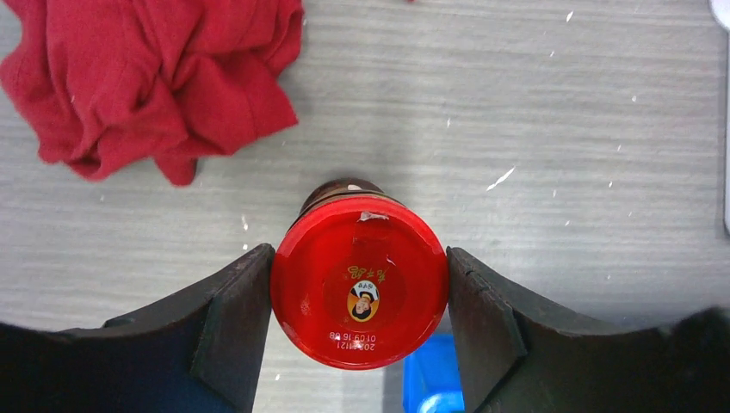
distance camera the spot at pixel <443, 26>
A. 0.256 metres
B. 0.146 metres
A

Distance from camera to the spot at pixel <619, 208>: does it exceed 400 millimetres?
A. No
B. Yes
A

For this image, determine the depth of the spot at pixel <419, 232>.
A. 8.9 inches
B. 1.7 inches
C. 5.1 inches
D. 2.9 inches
C

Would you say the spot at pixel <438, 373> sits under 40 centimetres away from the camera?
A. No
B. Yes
B

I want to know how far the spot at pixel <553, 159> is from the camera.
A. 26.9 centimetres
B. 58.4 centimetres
A

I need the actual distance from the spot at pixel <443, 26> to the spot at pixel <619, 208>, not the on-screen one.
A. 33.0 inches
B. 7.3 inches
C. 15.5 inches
B

